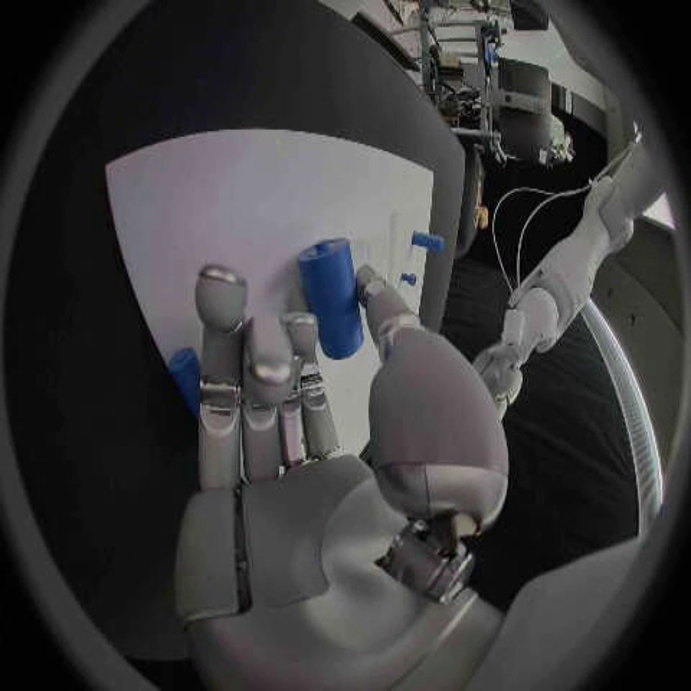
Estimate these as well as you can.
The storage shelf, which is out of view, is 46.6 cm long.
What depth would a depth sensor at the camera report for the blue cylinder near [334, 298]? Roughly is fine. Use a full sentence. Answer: The camera depth at the blue cylinder near [334, 298] is 0.13 m.
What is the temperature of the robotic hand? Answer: The temperature of the hand cannot be determined from the photo.
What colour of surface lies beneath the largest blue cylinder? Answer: A white surface.
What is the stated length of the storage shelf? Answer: The stated length of the storage shelf is 46.6 cm.
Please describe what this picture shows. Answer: A grey robotic hand is held over a white surface bearing several blue objects, with a second robotic arm and some equipment visible to the right.
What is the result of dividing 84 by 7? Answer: The result of dividing 84 by 7 is 12.
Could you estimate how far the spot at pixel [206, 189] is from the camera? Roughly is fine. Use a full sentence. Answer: The spot at pixel [206, 189] sits 0.07 m from the camera.
